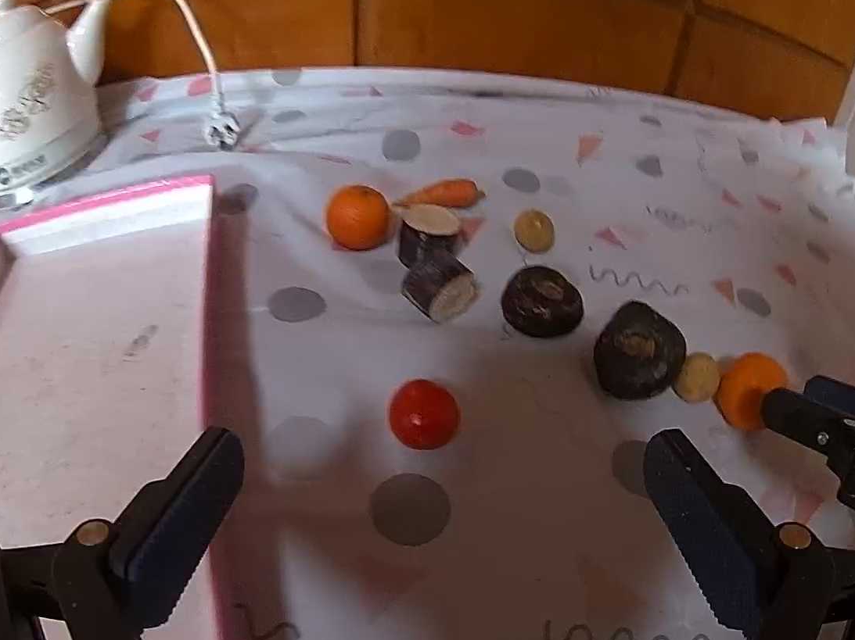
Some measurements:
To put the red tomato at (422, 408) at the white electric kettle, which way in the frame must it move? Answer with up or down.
up
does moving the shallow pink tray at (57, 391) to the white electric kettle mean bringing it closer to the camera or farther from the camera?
farther
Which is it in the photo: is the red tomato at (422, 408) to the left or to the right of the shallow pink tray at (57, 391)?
right
